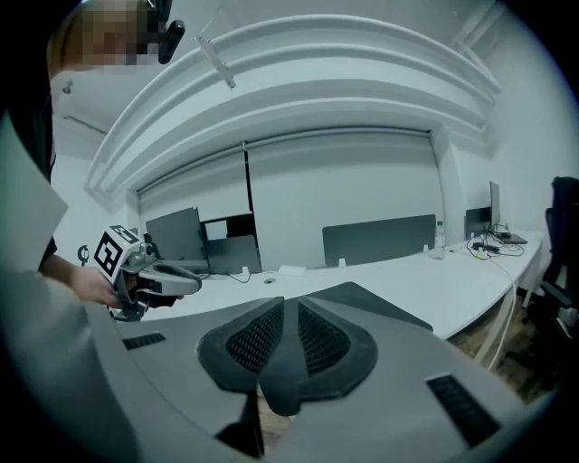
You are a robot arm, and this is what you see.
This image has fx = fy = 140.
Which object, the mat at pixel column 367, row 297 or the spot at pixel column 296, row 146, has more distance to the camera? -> spot at pixel column 296, row 146
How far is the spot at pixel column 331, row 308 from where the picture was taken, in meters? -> 0.082
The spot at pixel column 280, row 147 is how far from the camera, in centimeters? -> 103.0
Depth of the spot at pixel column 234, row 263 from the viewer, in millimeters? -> 843
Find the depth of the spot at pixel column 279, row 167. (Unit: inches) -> 41.1
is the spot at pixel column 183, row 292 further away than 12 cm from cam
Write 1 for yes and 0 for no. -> 1
